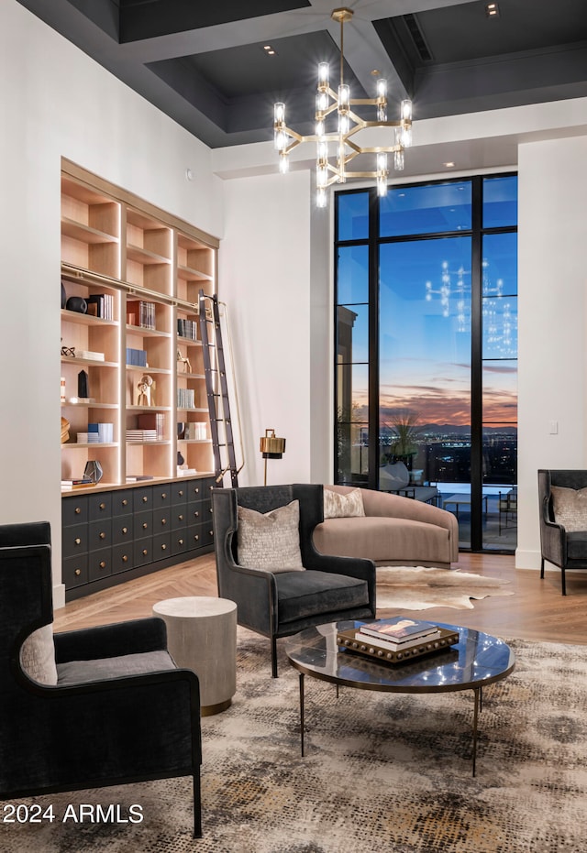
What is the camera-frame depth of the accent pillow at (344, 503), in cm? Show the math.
Opposite edges: (323, 504), (363, 504)
Real size across the line of sight: about 36.6 cm
Size in pixels = 363 - 323 = 40 px
Focal length: about 740 px
Depth = focal length * real size / size in pixels = 740 * 36.6 / 40 = 677.1 cm
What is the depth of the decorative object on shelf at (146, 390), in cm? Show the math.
Opposite edges: (146, 374), (144, 406)
Real size across the line of sight: about 29.0 cm
Size in pixels = sqrt((146 - 144)^2 + (406 - 374)^2) = 32 px
Depth = focal length * real size / size in pixels = 740 * 29.0 / 32 = 670.6 cm
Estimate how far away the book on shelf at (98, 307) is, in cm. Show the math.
Opposite edges: (87, 307), (113, 307)
Real size across the line of sight: about 21.1 cm
Size in pixels = 113 - 87 = 26 px
Depth = focal length * real size / size in pixels = 740 * 21.1 / 26 = 600.5 cm
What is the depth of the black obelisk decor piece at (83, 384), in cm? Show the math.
Opposite edges: (82, 369), (83, 399)
Real size across the line of sight: about 23.4 cm
Size in pixels = sqrt((83 - 82)^2 + (399 - 369)^2) = 30 px
Depth = focal length * real size / size in pixels = 740 * 23.4 / 30 = 577.2 cm
